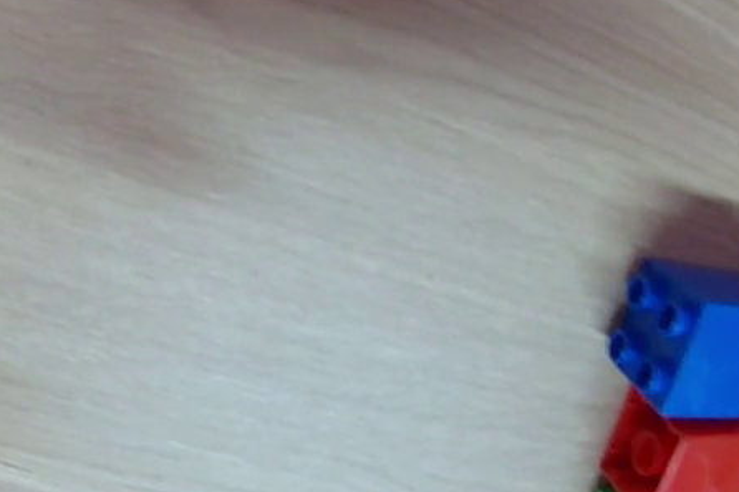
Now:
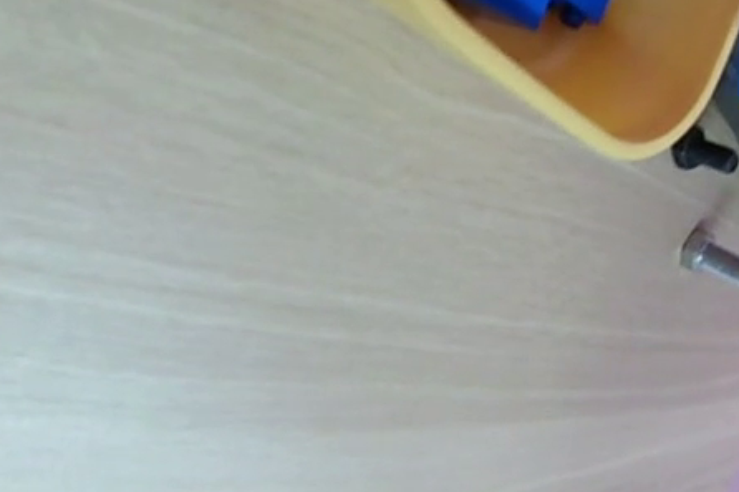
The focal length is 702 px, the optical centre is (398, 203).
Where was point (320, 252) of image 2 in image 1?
out of view
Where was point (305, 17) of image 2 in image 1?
out of view
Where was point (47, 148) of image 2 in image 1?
out of view
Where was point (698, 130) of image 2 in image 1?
out of view
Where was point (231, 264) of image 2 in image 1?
out of view
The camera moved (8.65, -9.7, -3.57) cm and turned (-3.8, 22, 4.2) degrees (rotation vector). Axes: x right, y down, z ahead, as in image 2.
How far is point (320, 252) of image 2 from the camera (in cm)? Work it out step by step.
In image 1: out of view, so can't triangulate
Depth ≈ 24.1 cm
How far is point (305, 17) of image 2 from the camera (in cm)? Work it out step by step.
In image 1: out of view, so can't triangulate
Depth ≈ 20.9 cm
